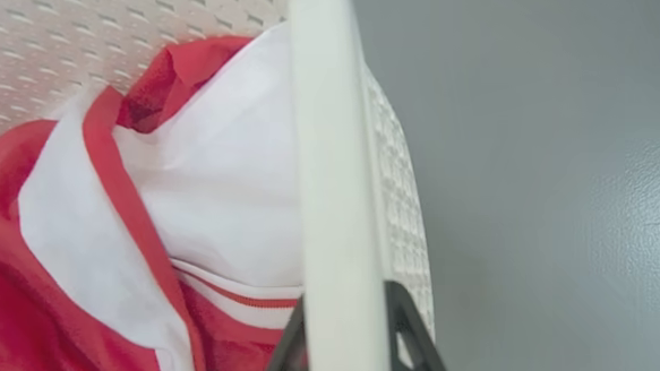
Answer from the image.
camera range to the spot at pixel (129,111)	7.9 inches.
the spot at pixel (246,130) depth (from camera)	7.0 inches.
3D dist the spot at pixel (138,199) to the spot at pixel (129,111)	1.5 inches.
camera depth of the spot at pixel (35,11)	7.7 inches.
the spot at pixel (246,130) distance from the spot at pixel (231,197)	0.8 inches.
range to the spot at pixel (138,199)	7.0 inches.
